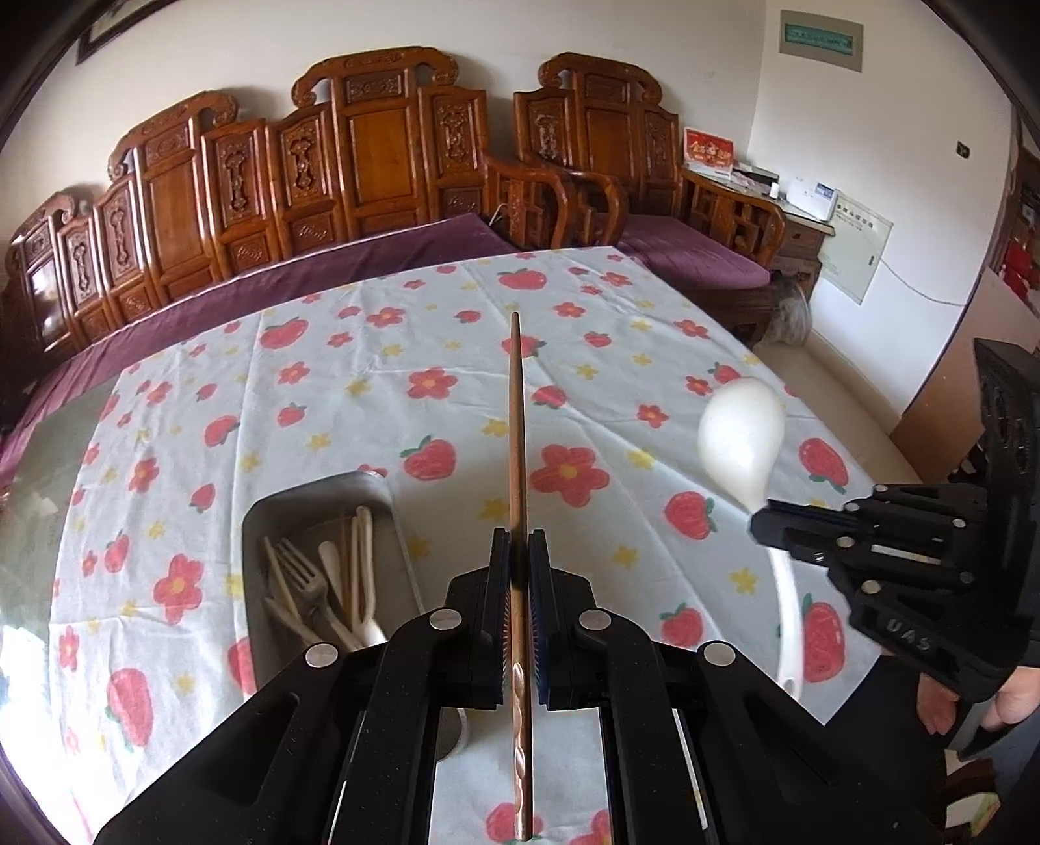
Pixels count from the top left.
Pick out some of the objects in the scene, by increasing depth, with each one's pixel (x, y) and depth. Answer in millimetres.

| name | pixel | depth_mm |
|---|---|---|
| metal fork | [311, 585] | 257 |
| gray utensil tray | [309, 515] | 288 |
| carved wooden armchair | [374, 142] | 907 |
| purple seat cushion | [686, 259] | 953 |
| purple seat cushion | [465, 237] | 1009 |
| carved wooden sofa | [602, 122] | 1084 |
| white router | [819, 200] | 1106 |
| wooden side cabinet | [797, 257] | 1212 |

